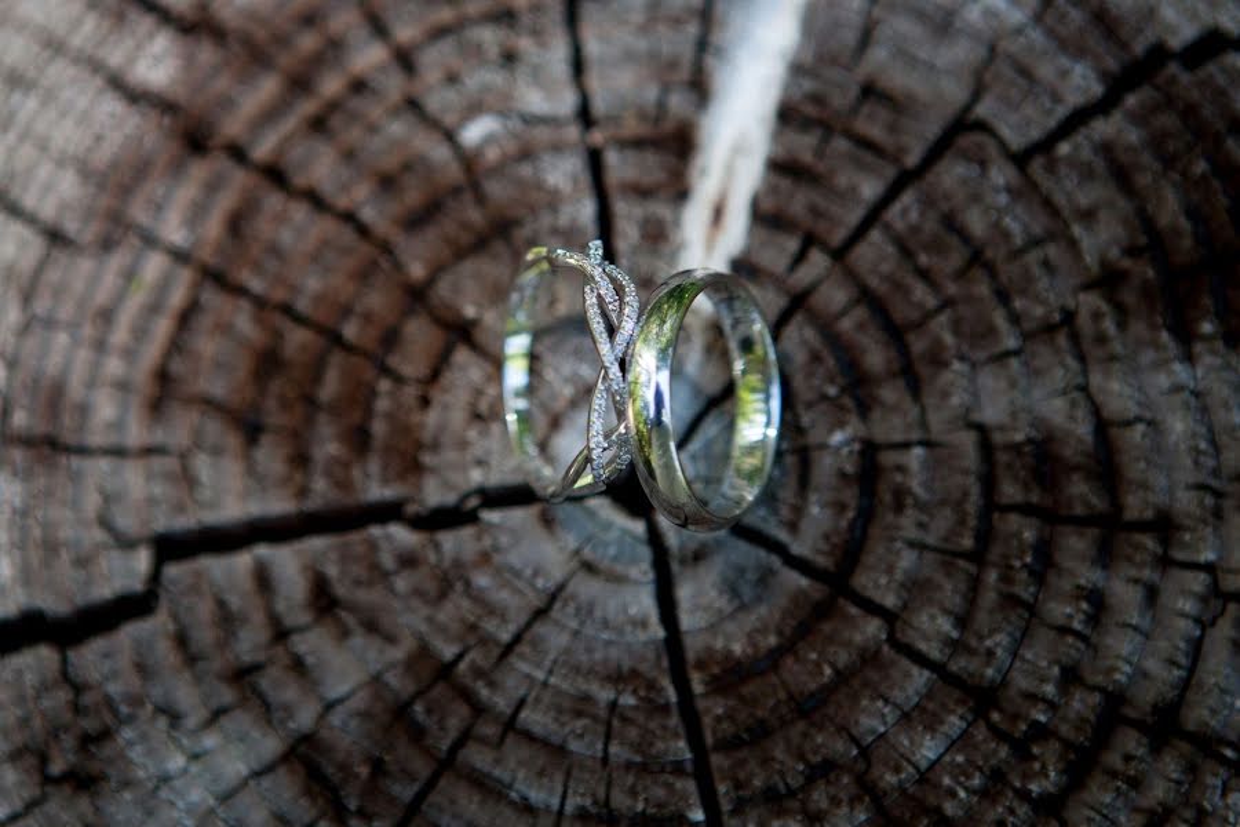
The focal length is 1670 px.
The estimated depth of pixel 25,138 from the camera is 5.2 inches.
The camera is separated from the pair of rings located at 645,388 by 5.1 inches.
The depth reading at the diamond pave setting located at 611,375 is 5.2 inches.
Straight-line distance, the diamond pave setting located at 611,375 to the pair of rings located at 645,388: 0.1 inches.
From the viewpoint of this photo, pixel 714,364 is 5.4 inches away.
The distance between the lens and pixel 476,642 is 5.0 inches.
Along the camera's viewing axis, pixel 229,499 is 5.0 inches out.
